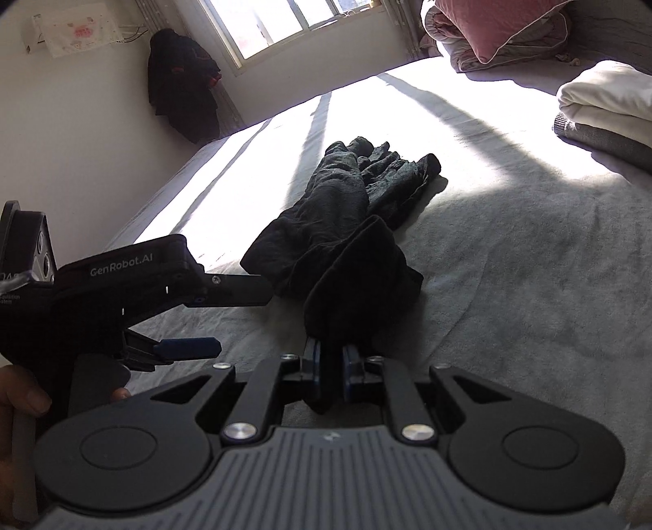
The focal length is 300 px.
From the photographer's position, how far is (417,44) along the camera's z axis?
173.0 cm

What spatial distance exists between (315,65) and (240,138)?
133.4 centimetres

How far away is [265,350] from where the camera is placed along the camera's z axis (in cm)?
24.4

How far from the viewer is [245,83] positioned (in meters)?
2.277

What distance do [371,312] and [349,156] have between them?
0.982 feet

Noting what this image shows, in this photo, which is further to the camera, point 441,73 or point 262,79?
point 262,79

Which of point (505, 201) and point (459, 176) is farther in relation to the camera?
point (459, 176)

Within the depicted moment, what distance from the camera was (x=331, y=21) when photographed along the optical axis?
1.879 metres

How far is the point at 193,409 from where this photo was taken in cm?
6.1

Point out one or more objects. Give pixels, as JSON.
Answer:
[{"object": "window", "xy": [285, 24]}, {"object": "black garment", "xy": [346, 244]}]

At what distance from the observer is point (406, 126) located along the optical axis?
51.4 cm

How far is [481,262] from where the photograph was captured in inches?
8.46

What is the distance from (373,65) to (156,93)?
1838 millimetres

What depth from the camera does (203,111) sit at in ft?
6.897

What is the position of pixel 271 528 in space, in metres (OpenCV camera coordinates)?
(-0.009, 0.038, 0.032)

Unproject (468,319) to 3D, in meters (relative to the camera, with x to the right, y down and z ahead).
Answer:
(0.093, 0.032, 0.188)

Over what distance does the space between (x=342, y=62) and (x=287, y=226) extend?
96.39 inches

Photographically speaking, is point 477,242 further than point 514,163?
No
